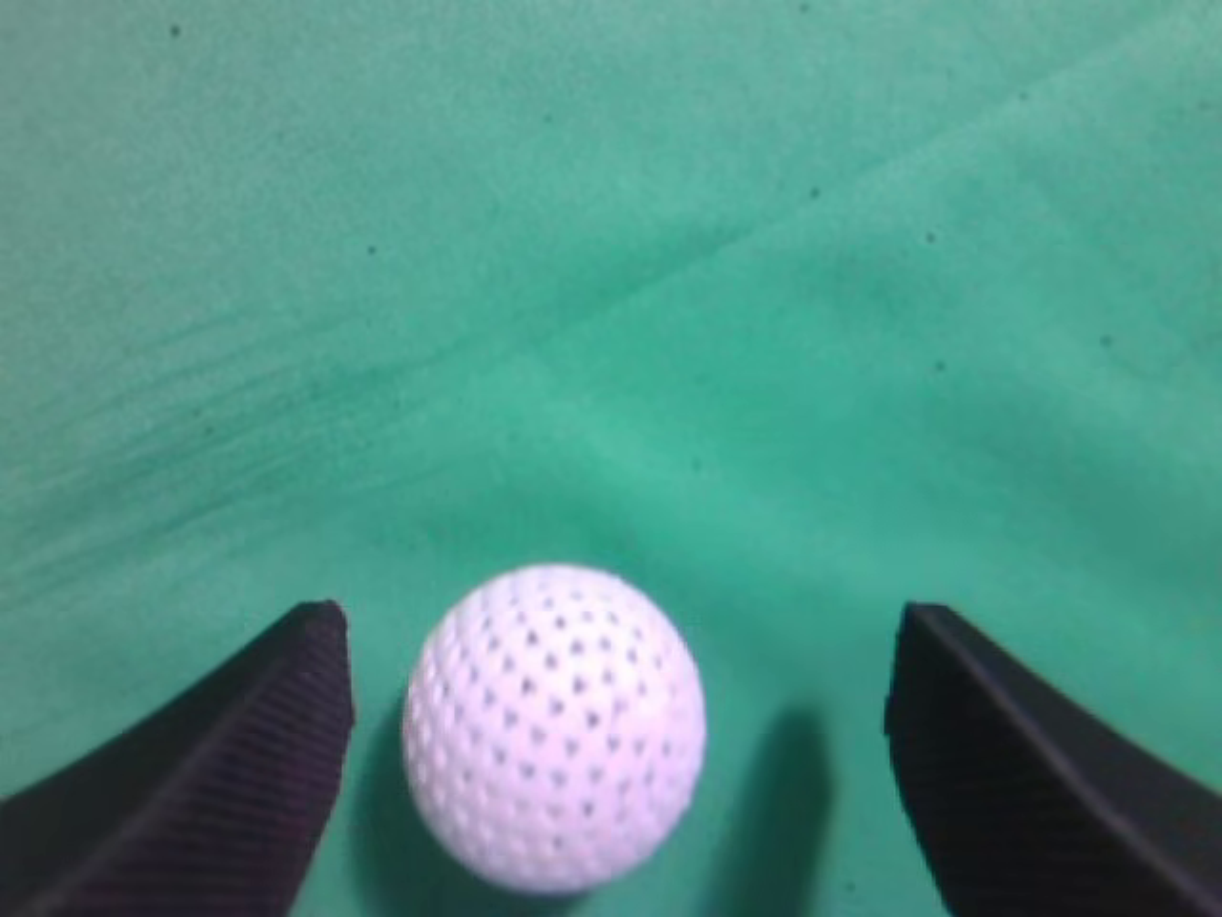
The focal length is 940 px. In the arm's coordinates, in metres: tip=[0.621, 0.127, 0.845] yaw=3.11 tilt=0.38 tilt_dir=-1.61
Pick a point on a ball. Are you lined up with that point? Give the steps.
Ball: at (554, 711)
Where the gripper would land: (629, 674)
Error right in the image: about -0.009 m
Error up in the image: about -0.001 m
Image right, in the arm's axes = (cos(yaw), sin(yaw)) = (cos(3.11), sin(3.11)) = (-1.000, 0.032)
Image up, in the arm's axes = (-sin(yaw), cos(yaw)) = (-0.032, -1.000)
Move = error right * image right + error up * image up = -0.009 * (-1.000, 0.032) + (-0.001) * (-0.032, -1.000) = (0.009, 0.001) m
Goal = tip + move = (0.621, 0.127) + (0.009, 0.001) = (0.630, 0.128) m
Length of the move = sqrt(0.009^2 + 0.001^2) = 0.009 m
Lined up (within 0.02 m)? 0.009 < 0.02, so yes
